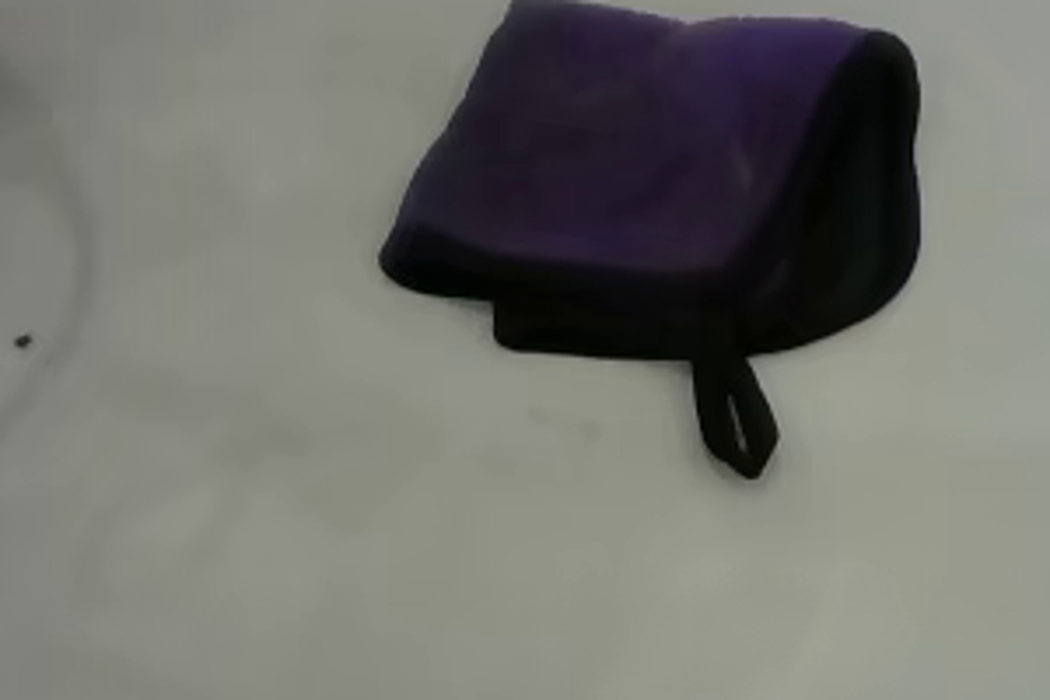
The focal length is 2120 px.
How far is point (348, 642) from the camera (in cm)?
52.1
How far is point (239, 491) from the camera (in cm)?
54.3
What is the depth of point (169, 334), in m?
0.57
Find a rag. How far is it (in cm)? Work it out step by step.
Pixel: (656, 183)
Endpoints: (476, 68), (890, 296)
Span in the image = √((890 - 476)² + (296 - 68)²) = 473 px
True span ≈ 13.6 cm
Distance from the camera = focal length × true span / span in the image = 2120 × 13.6 / 473 = 61.0 cm
